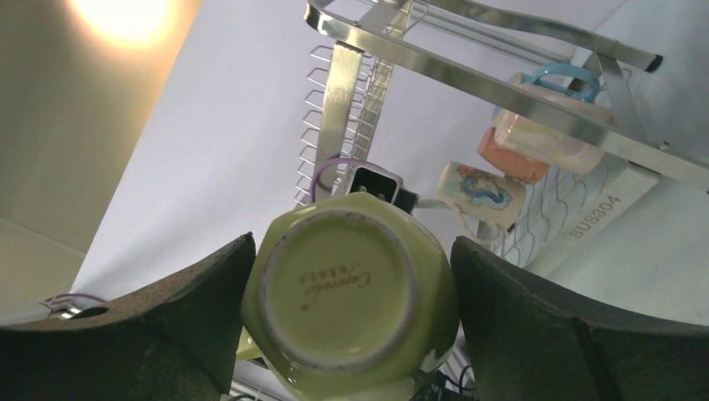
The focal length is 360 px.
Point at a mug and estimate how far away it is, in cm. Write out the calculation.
Pixel: (350, 317)
Edges: (243, 298), (455, 294)
Size in the image = √((455 - 243)² + (298 - 294)²) = 212 px
True size ≈ 7.0 cm
Depth = focal length × true size / size in the image = 360 × 7.0 / 212 = 11.9 cm
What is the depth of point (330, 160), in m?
0.441
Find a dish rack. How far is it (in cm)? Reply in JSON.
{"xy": [604, 192], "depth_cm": 34.2}
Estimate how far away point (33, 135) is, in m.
1.281
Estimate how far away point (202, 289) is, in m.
0.095
